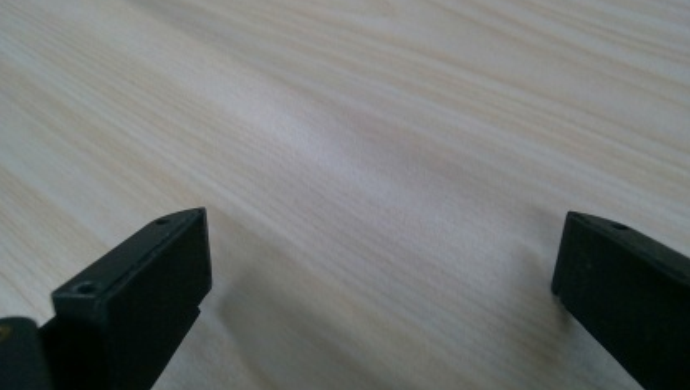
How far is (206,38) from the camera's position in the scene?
14.4cm

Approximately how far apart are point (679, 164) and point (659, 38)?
0.181 ft

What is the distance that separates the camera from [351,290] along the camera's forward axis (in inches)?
3.98

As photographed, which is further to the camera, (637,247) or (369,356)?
(369,356)

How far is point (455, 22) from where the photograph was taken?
142mm

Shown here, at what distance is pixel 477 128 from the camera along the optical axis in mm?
121

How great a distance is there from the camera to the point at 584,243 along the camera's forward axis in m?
0.076

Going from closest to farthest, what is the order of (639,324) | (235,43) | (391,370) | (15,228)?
(639,324) < (391,370) < (15,228) < (235,43)

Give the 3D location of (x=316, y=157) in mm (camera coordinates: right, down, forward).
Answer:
(-9, -12, 119)

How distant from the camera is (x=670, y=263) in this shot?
0.061m

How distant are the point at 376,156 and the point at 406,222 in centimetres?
2.5

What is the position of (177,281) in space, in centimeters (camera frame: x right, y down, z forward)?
(-3.4, 1.8, 7.3)

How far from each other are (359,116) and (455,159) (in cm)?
3.6

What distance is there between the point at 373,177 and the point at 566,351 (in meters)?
0.070

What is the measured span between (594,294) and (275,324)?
3.00 inches

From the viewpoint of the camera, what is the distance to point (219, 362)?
0.095m

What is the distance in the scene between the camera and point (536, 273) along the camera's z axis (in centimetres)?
10.0

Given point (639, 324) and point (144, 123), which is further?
point (144, 123)

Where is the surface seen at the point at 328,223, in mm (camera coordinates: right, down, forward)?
(-5, 9, 109)

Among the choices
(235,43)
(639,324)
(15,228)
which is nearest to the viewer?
(639,324)

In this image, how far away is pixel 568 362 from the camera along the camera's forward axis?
0.091 metres

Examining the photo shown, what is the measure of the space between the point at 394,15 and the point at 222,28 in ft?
0.231

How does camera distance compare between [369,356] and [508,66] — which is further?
[508,66]
